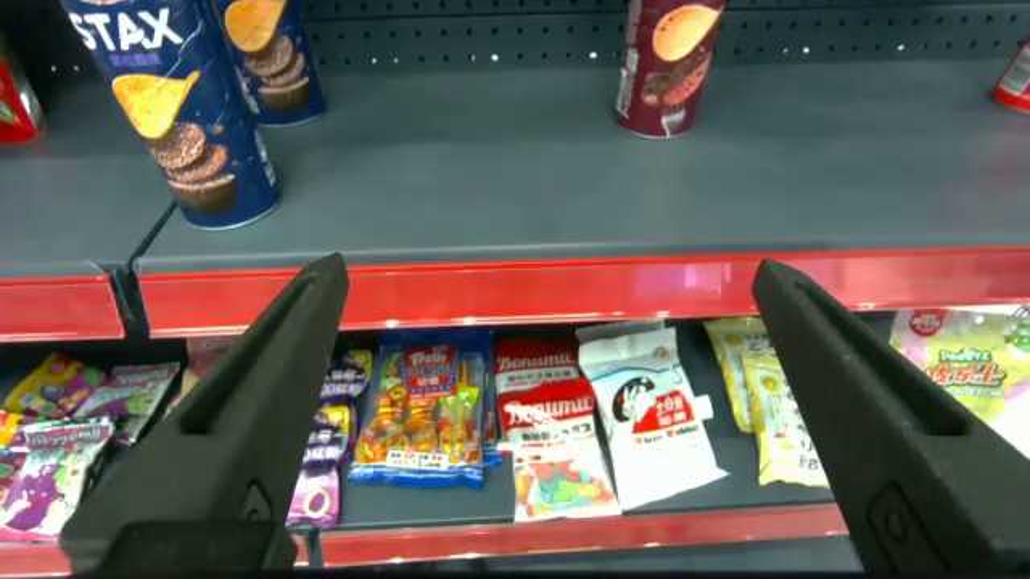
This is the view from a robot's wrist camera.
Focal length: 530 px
How far away does the snack bags sit from the point where this was shot? A rough figure will do.
Answer: roughly 670 millimeters
I'd like to know the width of the snack bags. A rough figure will do.
Answer: roughly 108 millimeters
Figure out the length of the snack bags. A rough figure will do.
Answer: roughly 170 millimeters
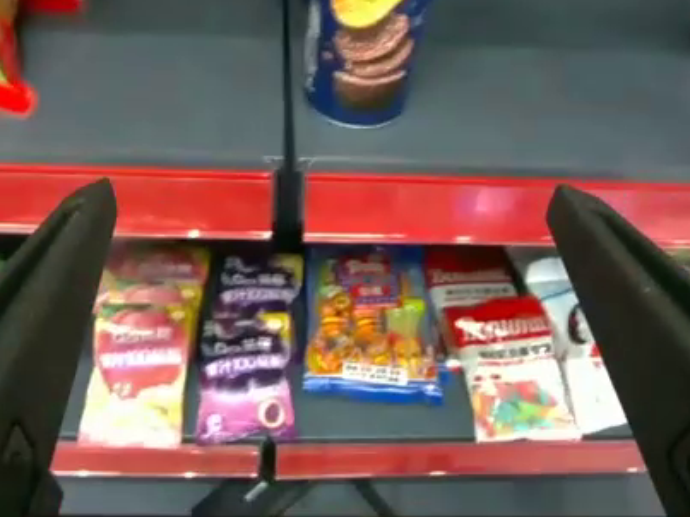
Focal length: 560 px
How far away does the packets sit from the point where this was shot? A rough figure will do.
Answer: roughly 678 millimeters
I'd like to know the width of the packets. A rough figure will do.
Answer: roughly 120 millimeters
